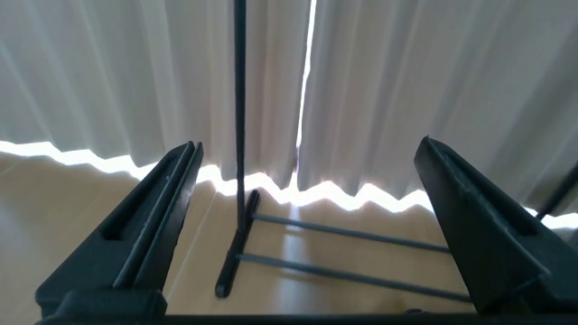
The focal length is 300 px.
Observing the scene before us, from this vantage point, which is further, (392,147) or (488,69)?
(392,147)

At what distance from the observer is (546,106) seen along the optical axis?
0.837 meters

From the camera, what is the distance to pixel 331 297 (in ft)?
2.816

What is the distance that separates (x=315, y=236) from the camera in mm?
1022

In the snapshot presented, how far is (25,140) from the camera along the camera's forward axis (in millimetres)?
1246

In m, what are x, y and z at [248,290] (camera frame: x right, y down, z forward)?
(-0.106, 0.372, 0.860)

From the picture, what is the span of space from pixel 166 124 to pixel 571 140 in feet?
4.462

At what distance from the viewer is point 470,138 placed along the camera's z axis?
0.947 metres

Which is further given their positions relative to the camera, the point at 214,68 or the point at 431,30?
the point at 214,68

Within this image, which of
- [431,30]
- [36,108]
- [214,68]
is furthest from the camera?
[36,108]

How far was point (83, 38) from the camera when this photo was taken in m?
0.943

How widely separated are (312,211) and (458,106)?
1.962 feet

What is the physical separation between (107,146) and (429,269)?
1300mm

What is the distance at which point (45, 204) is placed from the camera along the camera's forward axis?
41.10 inches

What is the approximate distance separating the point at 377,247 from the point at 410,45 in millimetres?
650

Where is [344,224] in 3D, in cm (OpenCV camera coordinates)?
(21.8, 22.2, 107.4)

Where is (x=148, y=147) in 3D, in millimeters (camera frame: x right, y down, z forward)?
(-548, -66, 1176)

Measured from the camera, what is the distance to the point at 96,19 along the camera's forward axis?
89.8 centimetres

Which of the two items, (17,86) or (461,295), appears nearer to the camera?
(461,295)

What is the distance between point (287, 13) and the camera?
0.829m

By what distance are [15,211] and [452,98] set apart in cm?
149.6

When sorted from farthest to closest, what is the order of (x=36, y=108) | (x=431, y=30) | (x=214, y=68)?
(x=36, y=108), (x=214, y=68), (x=431, y=30)

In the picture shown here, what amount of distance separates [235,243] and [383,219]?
55.4 centimetres
